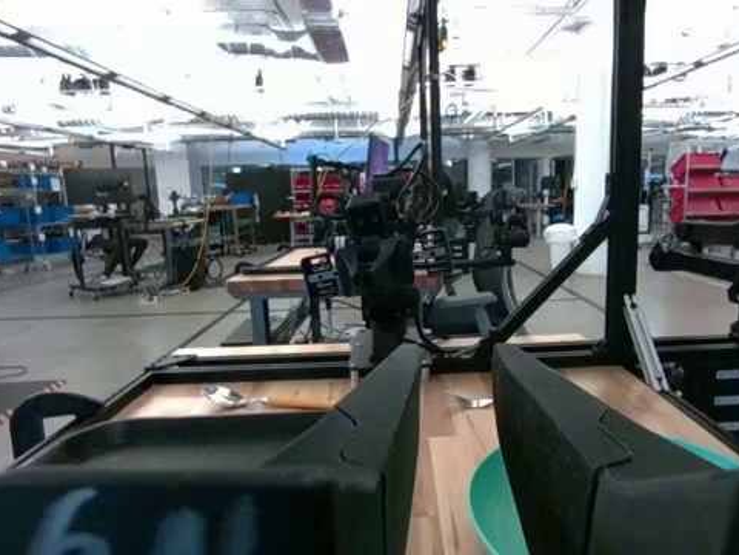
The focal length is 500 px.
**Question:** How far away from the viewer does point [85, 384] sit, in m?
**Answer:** Approx. 3.09 meters

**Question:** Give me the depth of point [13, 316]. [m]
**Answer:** Approx. 4.91 meters

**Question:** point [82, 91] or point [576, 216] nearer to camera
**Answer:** Point [576, 216]

